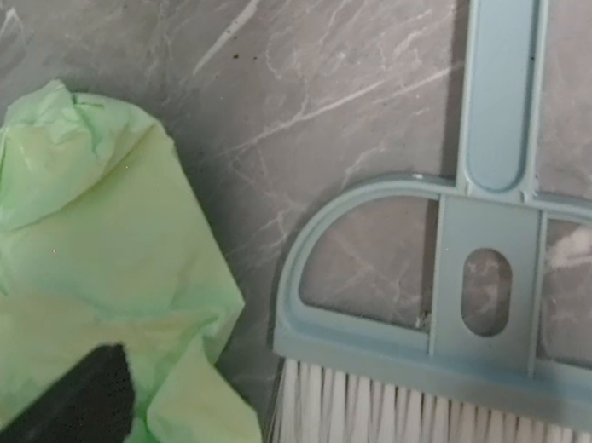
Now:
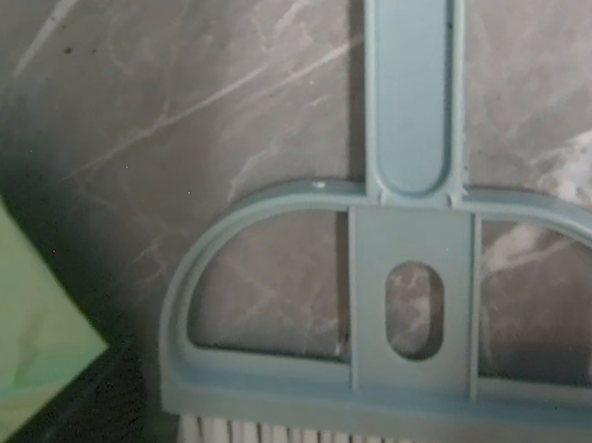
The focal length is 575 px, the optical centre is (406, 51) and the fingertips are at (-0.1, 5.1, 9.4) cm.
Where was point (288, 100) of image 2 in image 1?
[398, 108]
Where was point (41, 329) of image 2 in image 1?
[195, 266]
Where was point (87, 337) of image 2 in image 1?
[226, 278]
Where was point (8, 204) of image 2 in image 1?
[183, 166]
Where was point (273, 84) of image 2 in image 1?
[387, 95]
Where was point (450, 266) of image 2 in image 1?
[518, 257]
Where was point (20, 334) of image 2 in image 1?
[180, 267]
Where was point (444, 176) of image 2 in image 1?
[520, 178]
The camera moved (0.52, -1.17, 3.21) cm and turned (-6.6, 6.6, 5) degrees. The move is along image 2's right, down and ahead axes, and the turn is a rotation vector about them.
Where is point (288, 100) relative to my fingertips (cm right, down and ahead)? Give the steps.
Match in image 1: (398, 108)
Lens distortion: small
Without the rotation = (398, 108) rotated by (6.6, -6.6, -5) degrees = (334, 45)
Parallax in y = 45 - 100 = -55 px
Pixels from centre = 45 - 51 = -6 px
Depth = (focal length * move down - pixels from centre * move ahead) / parallax = (575 * (-1.17) - (-6) * 3.21) / (-55) = (-672.75 - (-19.26)) / (-55) = -653.49 / (-55) = 11.9 cm
Right of the camera = (x - centre x) * depth / focal length = (288 - 406) * 11.9 / 575 = -2.4 cm
Down from the camera = (y - centre y) * depth / focal length = (100 - 51) * 11.9 / 575 = 1.0 cm
From the fingertips = (right, down, depth) - fingertips = (-2.4, 1.0, 11.9) - (-0.1, 5.1, 9.4) = (-2.3, -4.1, 2.5) cm
Would the fingertips close on that exact spot? no
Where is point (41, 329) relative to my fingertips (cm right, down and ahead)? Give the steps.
Match in image 1: (195, 266)
Lens distortion: small
Without the rotation = (195, 266) rotated by (6.6, -6.6, -5) degrees = (143, 222)
Parallax in y = 222 - 329 = -107 px
Pixels from centre = 222 - 51 = 171 px
Depth = (focal length * move down - pixels from centre * move ahead) / parallax = (575 * (-1.17) - 171 * 3.21) / (-107) = (-672.75 - 548.91) / (-107) = -1221.66 / (-107) = 11.4 cm
Right of the camera ≈ -7.2 cm
Down from the camera ≈ 5.2 cm
From the fingertips = (right, down, depth) - fingertips = (-7.2, 5.2, 11.4) - (-0.1, 5.1, 9.4) = (-7.1, 0.1, 2.0) cm
Would the fingertips close on that exact spot? no
